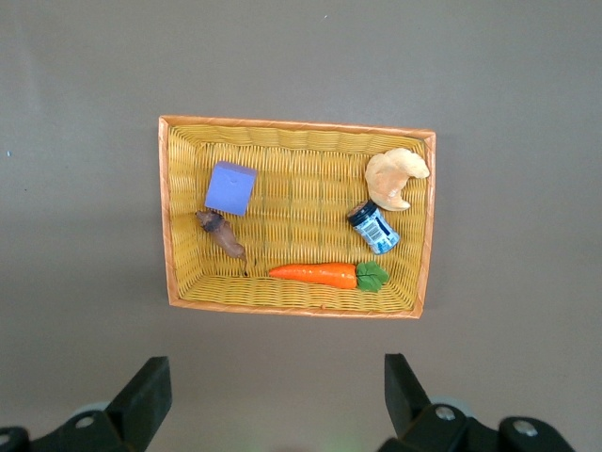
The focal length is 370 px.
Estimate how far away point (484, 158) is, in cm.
58.3
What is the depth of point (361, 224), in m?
0.553
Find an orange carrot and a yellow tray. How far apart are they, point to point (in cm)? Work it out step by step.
Orange carrot: pixel (340, 275), depth ~ 58.4 cm
Yellow tray: pixel (310, 165), depth ~ 57.9 cm
Offset in the image plane ~ 18.1 cm
Depth offset = 58.4 - 57.9 = 0.5 cm
Distance = sqrt(offset in the image plane**2 + depth offset**2) = sqrt(18.1**2 + 0.5**2) = 18.1 cm
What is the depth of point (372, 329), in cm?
63.1
